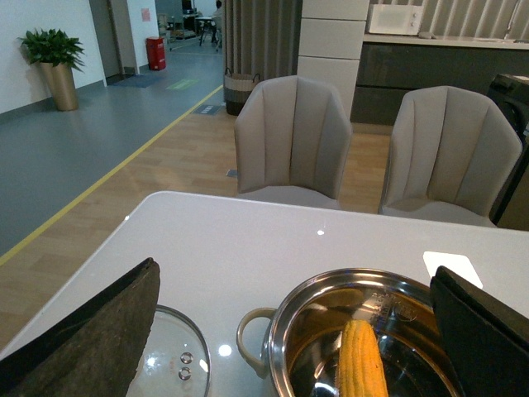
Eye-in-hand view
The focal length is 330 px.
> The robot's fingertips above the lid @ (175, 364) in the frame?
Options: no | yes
yes
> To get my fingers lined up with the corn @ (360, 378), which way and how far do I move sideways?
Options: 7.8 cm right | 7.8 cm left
7.8 cm right
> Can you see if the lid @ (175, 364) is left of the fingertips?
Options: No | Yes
Yes
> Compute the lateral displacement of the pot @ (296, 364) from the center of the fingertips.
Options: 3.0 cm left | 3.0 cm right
3.0 cm right
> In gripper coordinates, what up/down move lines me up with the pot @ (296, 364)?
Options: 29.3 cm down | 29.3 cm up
29.3 cm down
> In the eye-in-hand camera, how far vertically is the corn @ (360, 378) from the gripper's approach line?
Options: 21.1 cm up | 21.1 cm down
21.1 cm down
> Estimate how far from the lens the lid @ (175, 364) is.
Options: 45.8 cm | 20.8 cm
45.8 cm
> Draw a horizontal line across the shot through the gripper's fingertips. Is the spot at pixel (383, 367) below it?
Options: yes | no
yes
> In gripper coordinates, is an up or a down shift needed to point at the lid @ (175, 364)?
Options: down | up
down
